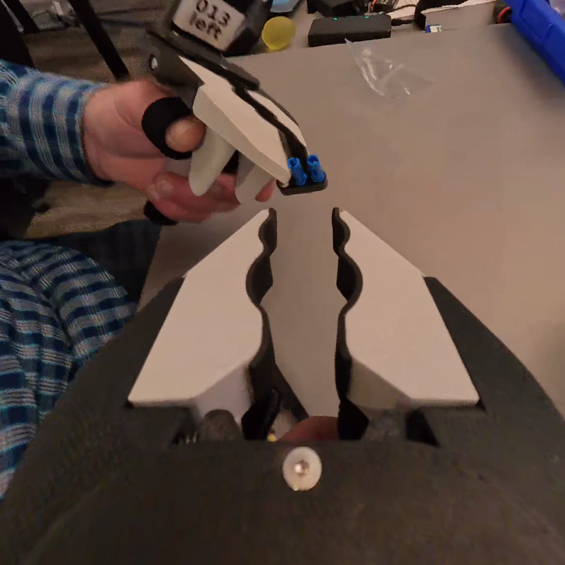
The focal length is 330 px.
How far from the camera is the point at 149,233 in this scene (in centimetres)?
36.2

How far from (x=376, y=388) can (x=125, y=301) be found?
29.3 cm

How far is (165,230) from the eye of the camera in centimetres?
32.9

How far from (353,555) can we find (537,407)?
0.044 m

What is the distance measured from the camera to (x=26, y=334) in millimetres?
253

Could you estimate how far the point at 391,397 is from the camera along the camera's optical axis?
6.7 centimetres

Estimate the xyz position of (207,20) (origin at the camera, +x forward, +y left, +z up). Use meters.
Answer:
(0.204, 0.051, 0.180)

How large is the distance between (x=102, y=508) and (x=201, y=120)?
0.496ft

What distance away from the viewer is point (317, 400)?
0.759 feet

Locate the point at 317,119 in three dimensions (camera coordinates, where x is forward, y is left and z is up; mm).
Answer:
(371, -44, 202)

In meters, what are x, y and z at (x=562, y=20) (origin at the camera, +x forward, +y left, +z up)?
(0.303, -0.311, 0.292)

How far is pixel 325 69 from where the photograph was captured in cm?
41.9

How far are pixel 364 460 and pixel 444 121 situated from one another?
15.28 inches

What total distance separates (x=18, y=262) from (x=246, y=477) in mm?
363

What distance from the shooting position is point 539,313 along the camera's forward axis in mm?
226

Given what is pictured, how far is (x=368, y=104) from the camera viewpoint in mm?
369

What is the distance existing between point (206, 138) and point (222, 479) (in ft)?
0.537

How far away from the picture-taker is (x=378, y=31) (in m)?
0.443
